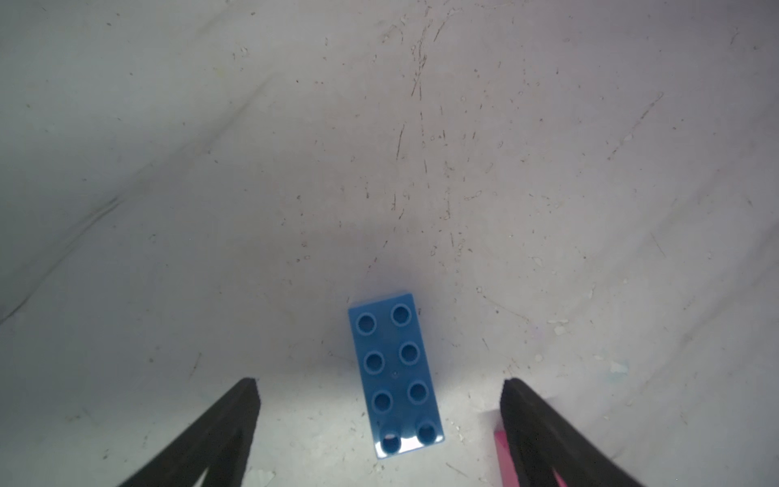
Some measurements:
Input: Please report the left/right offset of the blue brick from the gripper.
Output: right: 0.6 cm
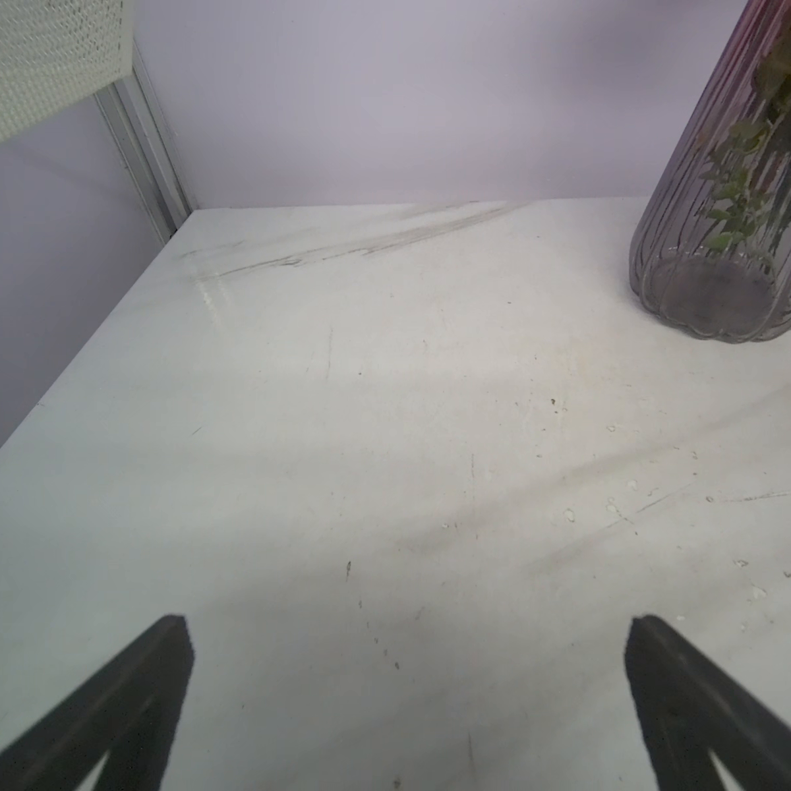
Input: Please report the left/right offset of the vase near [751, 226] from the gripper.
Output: right: 16.5 cm
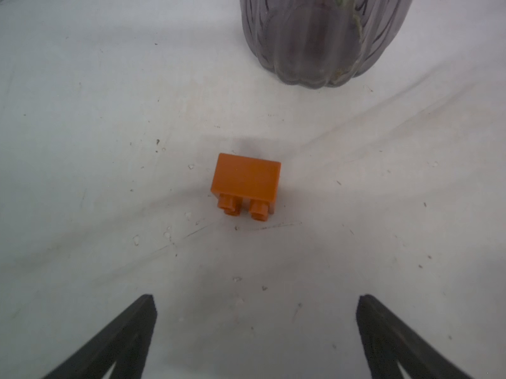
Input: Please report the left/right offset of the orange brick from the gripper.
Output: left: 0.7 cm
